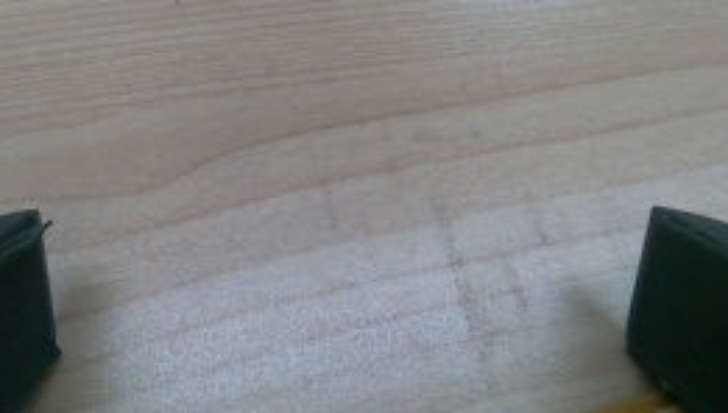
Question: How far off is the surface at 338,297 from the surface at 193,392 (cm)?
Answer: 2.8 centimeters

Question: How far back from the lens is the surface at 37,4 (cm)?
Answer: 12.3 centimeters

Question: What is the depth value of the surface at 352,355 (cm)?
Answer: 9.9 centimeters

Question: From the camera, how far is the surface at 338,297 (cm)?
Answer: 10.3 centimeters

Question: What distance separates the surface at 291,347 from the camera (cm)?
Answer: 9.9 centimeters

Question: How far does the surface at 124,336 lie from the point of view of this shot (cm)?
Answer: 9.6 centimeters

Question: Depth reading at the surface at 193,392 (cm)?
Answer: 9.3 centimeters

